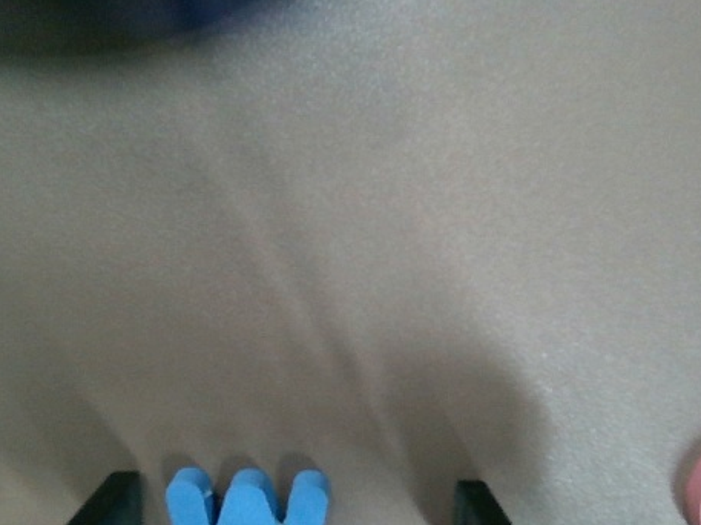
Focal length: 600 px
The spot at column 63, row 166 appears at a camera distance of 13.8 cm.
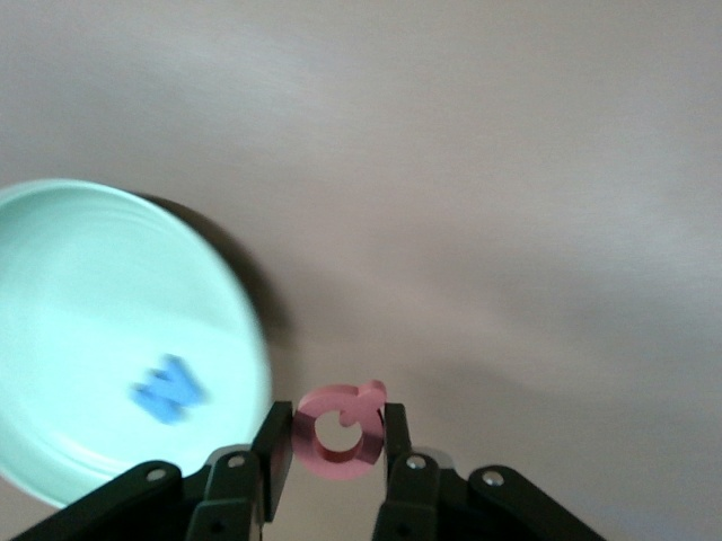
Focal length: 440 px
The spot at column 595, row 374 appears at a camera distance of 23.6 cm.
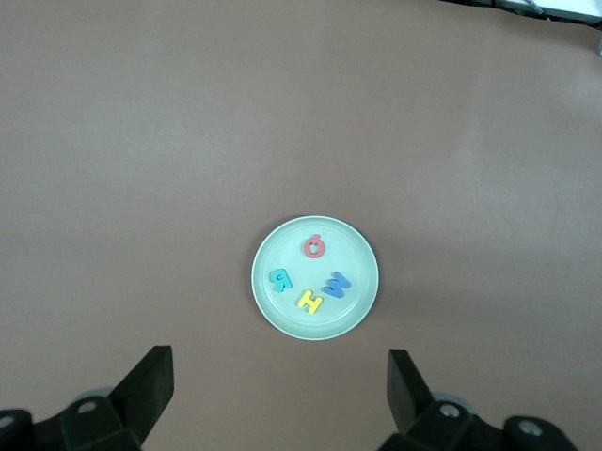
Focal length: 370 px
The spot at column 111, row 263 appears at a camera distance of 58.9 cm.
